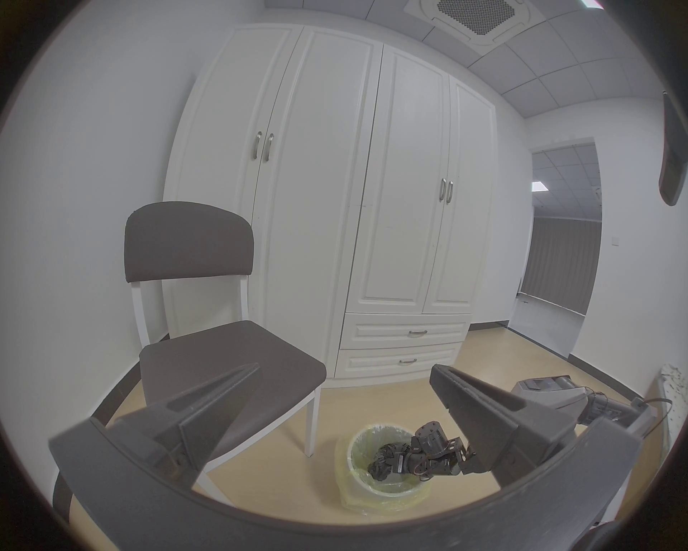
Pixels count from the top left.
point (222, 250) distance from viewpoint - 49.2 cm
point (318, 152) camera distance - 61.3 cm
depth separation point (320, 427) to point (443, 187) - 10.4 cm
point (310, 222) z distance from camera - 67.1 cm
range to point (364, 284) - 77.6 cm
